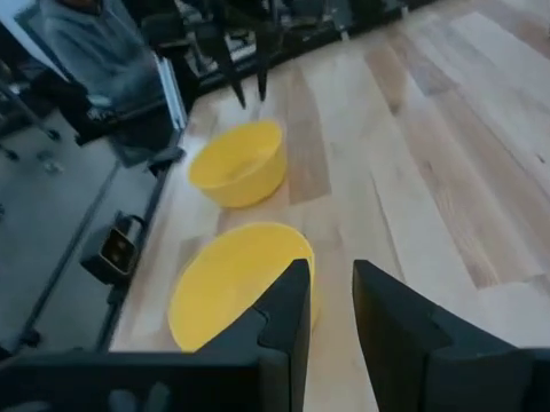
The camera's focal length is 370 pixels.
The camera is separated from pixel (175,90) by 68.1 cm.
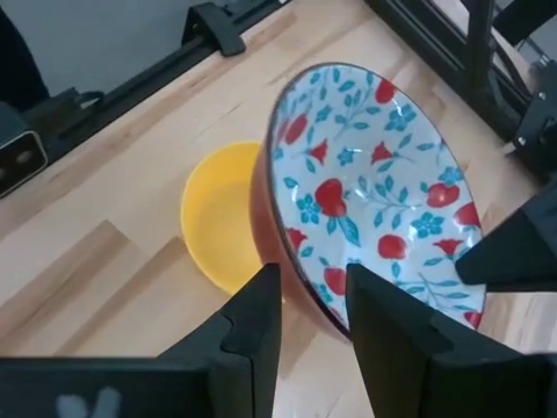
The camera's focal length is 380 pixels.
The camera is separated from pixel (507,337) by 37.6 cm.
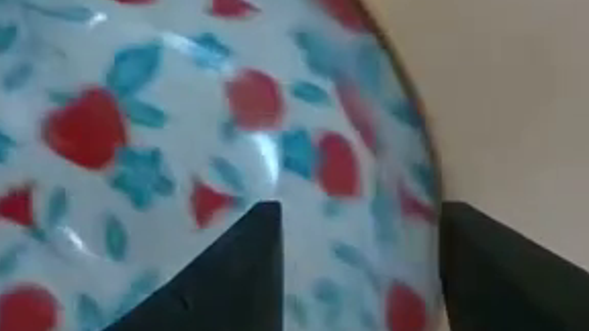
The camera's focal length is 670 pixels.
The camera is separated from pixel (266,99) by 14.7 cm.
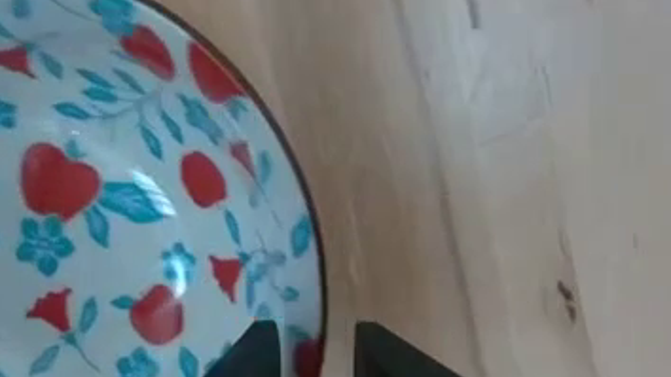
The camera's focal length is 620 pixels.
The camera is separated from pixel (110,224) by 13.8 cm.
